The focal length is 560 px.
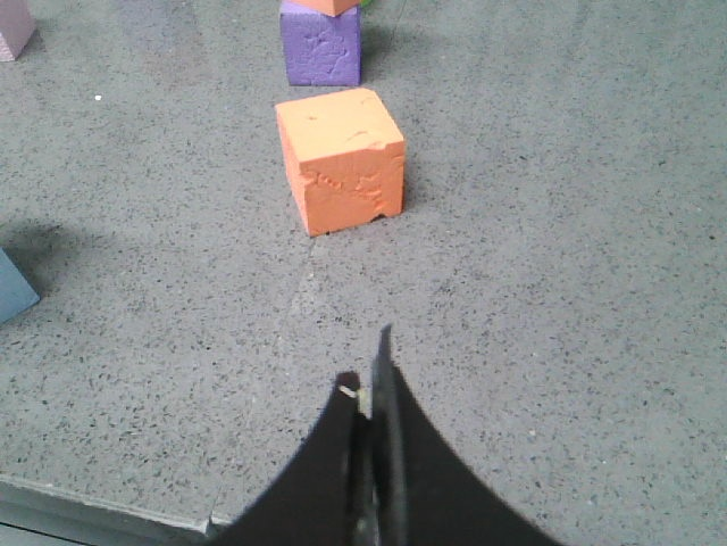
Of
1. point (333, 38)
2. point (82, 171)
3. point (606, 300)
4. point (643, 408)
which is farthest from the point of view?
point (333, 38)

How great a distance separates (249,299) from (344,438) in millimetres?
242

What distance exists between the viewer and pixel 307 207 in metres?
0.331

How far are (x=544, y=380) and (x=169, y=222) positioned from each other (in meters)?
0.245

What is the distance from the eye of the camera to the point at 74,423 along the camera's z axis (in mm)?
272

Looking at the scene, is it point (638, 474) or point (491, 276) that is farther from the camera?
point (491, 276)

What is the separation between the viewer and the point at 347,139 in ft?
1.043

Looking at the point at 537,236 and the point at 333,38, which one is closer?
the point at 537,236

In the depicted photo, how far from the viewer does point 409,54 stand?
19.54 inches

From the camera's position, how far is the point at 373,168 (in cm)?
32.5

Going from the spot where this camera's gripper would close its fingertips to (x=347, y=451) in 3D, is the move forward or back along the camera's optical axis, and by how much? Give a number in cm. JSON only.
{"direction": "back", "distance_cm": 3.4}

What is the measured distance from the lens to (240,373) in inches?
11.33

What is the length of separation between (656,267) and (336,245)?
188 mm

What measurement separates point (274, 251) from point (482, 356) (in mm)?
139

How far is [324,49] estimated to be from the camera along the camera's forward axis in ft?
1.443

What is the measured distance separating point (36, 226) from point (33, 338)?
90 millimetres

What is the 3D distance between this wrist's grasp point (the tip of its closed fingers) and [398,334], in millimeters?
186

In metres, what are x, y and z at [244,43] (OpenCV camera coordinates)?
(-0.105, -0.197, 0.515)

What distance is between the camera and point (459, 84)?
18.22 inches

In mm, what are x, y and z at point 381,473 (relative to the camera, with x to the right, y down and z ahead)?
(3, 35, 91)

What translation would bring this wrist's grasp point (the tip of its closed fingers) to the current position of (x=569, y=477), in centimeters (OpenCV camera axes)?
(9.0, 6.4, 13.4)

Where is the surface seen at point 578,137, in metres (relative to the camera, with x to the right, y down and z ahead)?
(0.160, -0.090, 0.412)

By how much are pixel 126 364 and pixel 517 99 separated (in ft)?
1.122

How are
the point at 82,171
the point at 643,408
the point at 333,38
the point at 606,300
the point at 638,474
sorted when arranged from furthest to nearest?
the point at 333,38 > the point at 82,171 > the point at 606,300 > the point at 643,408 > the point at 638,474

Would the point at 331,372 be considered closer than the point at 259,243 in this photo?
Yes

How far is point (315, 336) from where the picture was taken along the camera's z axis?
302 mm

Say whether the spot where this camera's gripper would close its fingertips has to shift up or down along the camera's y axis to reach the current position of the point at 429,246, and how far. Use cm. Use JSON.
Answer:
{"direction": "up", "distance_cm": 4.0}
